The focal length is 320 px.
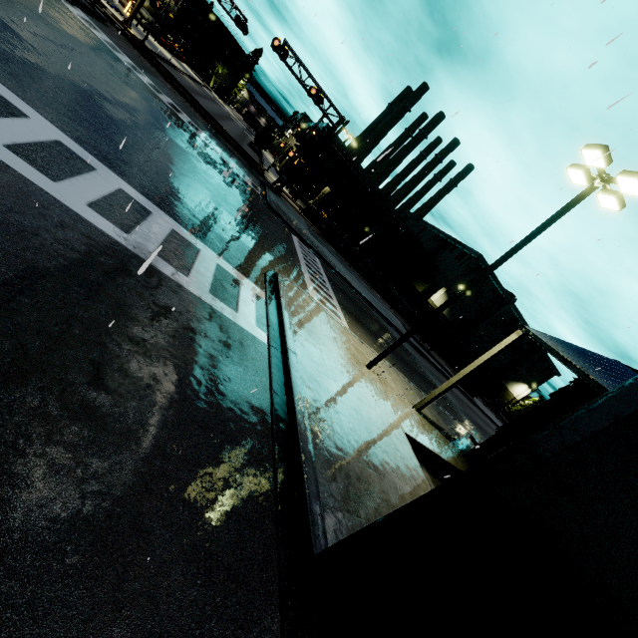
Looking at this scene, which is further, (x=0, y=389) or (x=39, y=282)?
(x=39, y=282)

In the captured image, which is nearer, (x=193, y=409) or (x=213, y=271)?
(x=193, y=409)

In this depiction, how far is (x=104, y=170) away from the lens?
7637 millimetres

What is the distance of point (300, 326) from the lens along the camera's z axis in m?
9.88

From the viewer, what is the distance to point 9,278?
12.7 ft

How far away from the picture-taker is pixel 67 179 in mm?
6223

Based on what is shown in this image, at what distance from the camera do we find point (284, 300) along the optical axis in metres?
10.3

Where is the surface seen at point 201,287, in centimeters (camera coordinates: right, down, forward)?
(-271, -73, 738)

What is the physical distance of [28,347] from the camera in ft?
11.5

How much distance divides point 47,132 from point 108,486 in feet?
25.5

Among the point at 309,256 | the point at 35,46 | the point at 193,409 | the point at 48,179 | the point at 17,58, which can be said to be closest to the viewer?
the point at 193,409

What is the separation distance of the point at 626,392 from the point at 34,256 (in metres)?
6.20

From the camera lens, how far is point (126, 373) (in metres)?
4.22

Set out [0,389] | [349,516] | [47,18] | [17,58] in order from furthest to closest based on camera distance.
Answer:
[47,18], [17,58], [349,516], [0,389]

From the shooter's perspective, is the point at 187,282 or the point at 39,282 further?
the point at 187,282

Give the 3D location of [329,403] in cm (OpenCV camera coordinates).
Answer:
(25, 203, 769)

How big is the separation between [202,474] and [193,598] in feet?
4.13

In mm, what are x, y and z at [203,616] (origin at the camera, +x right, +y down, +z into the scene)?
(-1094, 2828, 3031)

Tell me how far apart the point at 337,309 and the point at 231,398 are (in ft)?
39.1

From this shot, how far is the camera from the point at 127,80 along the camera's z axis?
53.1ft

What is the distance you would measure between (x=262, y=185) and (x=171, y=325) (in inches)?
1004

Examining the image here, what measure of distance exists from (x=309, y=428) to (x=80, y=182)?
6.79m

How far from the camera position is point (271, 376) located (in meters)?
6.90
